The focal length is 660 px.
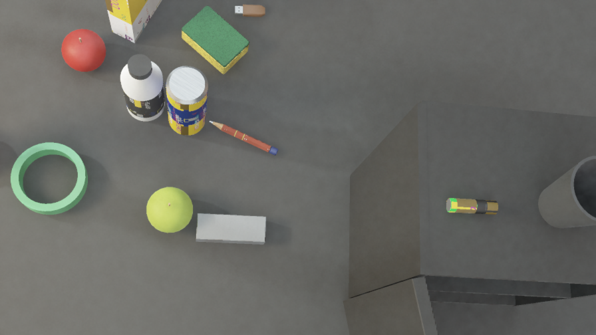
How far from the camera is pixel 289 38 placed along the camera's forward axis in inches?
40.32

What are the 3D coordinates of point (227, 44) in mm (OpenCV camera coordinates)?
(-105, -182, 970)

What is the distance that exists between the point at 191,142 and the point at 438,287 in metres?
0.40

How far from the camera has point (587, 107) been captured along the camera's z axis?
1079 mm

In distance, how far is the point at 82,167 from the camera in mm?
895

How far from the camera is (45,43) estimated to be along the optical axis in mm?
958

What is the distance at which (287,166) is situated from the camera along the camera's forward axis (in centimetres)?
96.8

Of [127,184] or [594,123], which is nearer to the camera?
[594,123]

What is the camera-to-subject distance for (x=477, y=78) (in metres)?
1.06

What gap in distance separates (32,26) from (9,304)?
0.40m

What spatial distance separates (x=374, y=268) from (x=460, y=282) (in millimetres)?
106

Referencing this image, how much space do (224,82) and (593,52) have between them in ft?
2.05

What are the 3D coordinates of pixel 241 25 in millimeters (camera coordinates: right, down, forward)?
(-88, -220, 1017)

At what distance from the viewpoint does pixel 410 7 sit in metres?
1.07

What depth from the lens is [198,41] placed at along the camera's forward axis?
964mm

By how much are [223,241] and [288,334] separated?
15.6 cm

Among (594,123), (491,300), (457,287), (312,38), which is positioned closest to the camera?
(594,123)

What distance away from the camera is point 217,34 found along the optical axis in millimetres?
971

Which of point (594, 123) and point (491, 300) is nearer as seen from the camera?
point (594, 123)

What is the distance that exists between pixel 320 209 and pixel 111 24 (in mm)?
407

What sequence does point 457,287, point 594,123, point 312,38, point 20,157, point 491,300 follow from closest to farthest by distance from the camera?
point 594,123 → point 457,287 → point 20,157 → point 491,300 → point 312,38

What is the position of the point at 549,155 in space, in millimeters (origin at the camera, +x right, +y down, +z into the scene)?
(269, -12, 703)

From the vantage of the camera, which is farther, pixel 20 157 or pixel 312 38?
pixel 312 38
